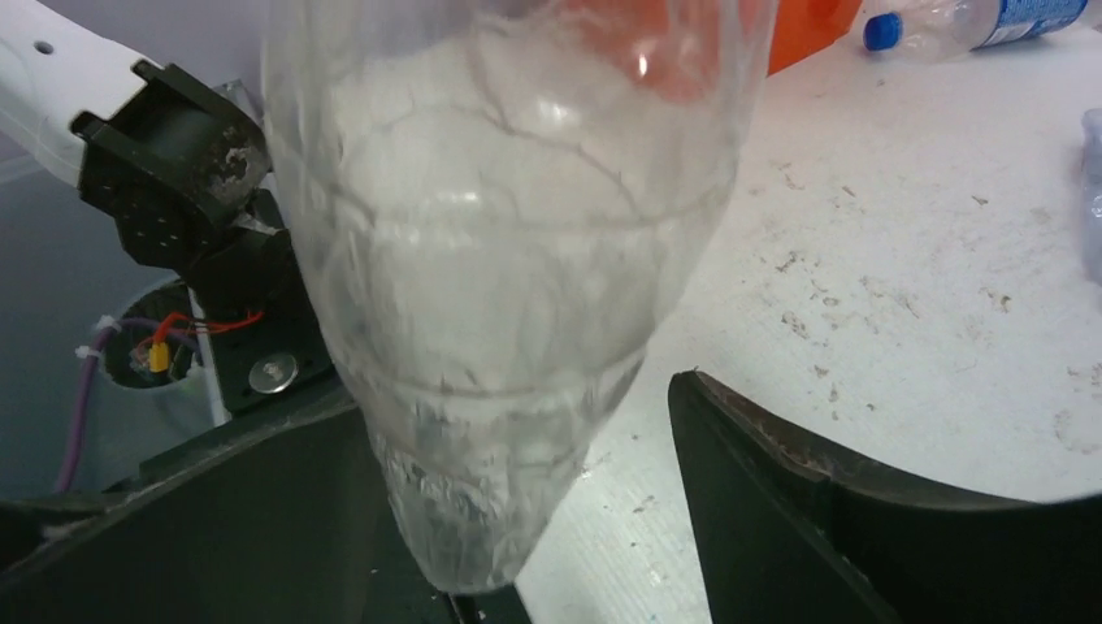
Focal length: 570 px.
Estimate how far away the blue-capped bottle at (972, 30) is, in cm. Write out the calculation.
True size ≈ 16.6 cm
Edge pixels: (864, 30), (1055, 30)
Apparent size = 1055 - 864 = 191 px
Distance from the camera = focal length · true size / apparent size = 570 · 16.6 / 191 = 49.5 cm
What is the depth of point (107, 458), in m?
0.336
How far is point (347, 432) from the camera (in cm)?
10.9
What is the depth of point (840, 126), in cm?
47.1
